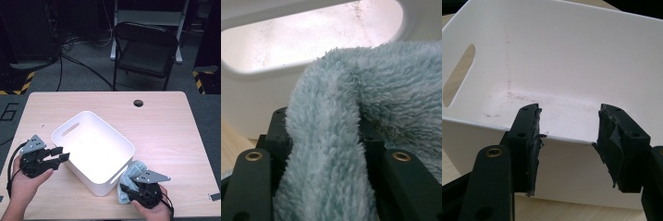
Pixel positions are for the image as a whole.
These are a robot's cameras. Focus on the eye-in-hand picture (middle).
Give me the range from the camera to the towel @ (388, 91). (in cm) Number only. 8.6
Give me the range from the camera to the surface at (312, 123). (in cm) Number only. 7.2
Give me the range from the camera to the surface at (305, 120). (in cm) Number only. 7.3
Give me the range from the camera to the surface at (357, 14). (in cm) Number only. 27.0
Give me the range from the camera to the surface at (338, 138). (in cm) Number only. 6.9
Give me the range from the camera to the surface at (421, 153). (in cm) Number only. 9.5
